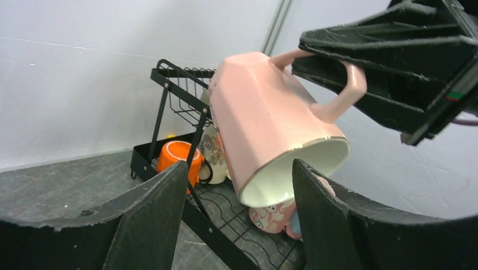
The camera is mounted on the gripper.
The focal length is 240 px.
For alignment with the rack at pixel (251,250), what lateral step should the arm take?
right: 1.9 centimetres

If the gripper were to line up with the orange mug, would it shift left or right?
left

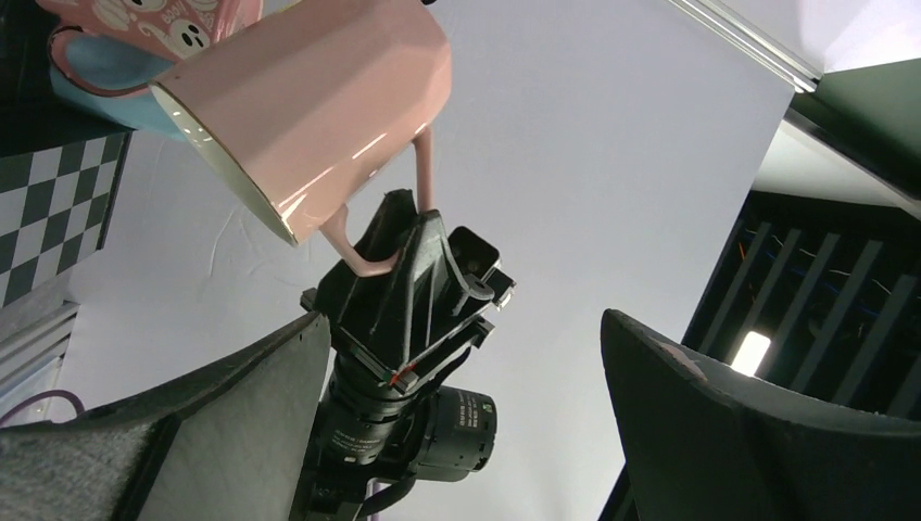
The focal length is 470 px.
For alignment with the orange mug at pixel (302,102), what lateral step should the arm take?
left: 6.0 centimetres

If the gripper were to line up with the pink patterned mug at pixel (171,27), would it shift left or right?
left

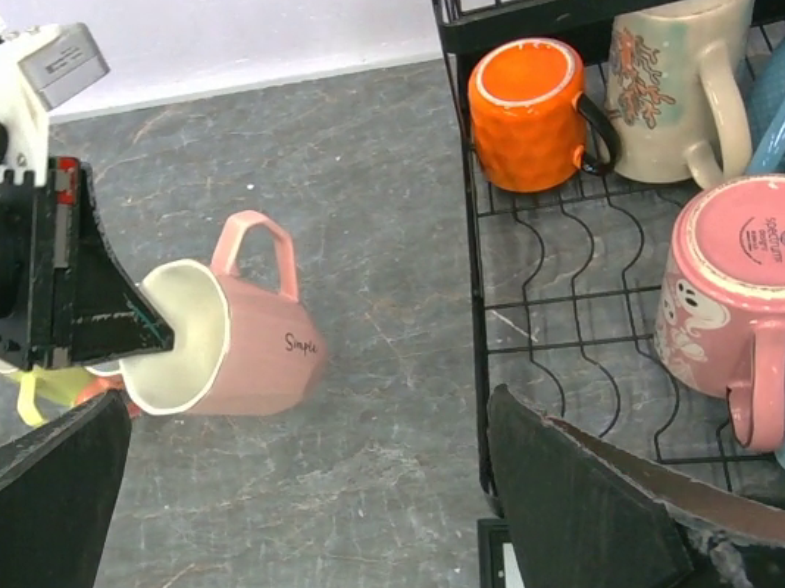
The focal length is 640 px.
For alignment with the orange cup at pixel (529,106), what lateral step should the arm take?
right: 15.5 centimetres

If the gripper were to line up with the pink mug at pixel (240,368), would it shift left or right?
left

